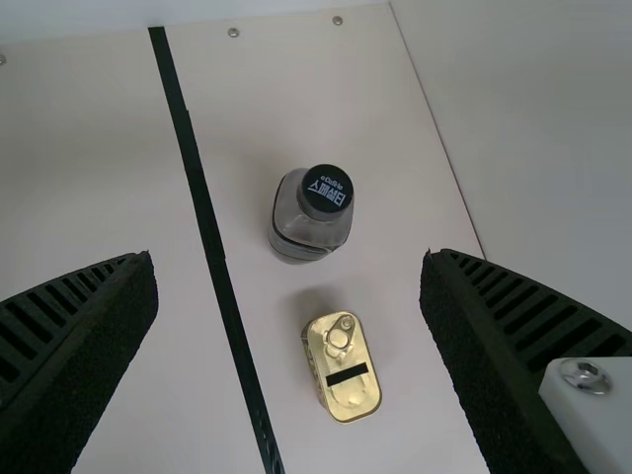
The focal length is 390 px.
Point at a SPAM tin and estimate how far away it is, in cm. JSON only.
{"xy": [345, 370], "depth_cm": 36.9}
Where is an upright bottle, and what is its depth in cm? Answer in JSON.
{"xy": [311, 218], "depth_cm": 29.0}
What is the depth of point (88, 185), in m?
0.403
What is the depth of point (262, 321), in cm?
40.8
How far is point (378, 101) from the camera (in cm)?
49.9
